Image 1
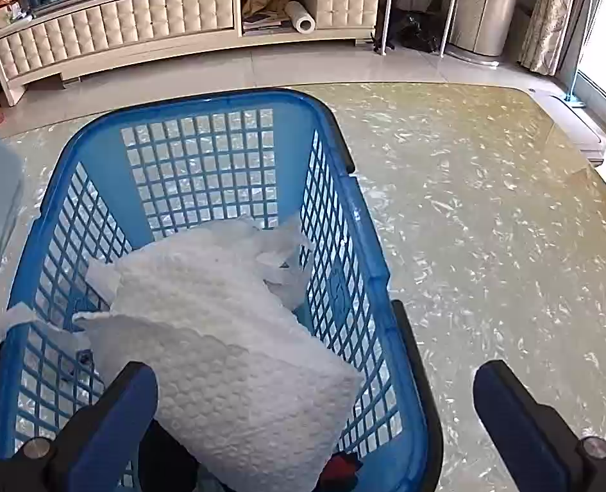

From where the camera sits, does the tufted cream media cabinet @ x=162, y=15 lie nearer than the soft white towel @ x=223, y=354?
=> nope
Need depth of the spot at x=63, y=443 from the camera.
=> 7 cm
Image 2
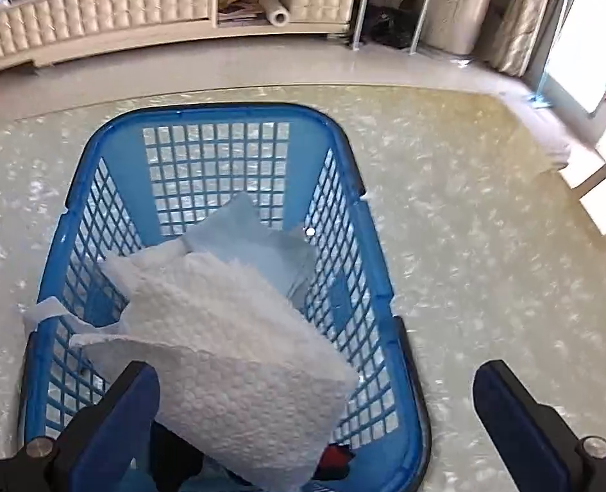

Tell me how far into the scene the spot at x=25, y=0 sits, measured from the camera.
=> 102 cm
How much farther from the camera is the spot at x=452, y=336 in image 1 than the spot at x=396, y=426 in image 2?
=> 12 cm
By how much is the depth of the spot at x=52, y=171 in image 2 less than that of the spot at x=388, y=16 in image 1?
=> 101 cm
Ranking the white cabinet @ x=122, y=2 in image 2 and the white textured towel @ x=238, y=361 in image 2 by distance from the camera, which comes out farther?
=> the white cabinet
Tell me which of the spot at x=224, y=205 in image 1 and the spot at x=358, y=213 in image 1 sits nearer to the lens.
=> the spot at x=358, y=213 in image 1
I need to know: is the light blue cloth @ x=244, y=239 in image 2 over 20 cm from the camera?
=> yep
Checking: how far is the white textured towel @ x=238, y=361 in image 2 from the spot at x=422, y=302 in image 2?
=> 22 cm
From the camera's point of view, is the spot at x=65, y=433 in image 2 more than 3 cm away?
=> yep
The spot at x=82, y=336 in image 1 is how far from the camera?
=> 19 cm
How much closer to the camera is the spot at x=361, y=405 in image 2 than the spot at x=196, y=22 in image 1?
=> 115 cm
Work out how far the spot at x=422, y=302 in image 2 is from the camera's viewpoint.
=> 35 cm
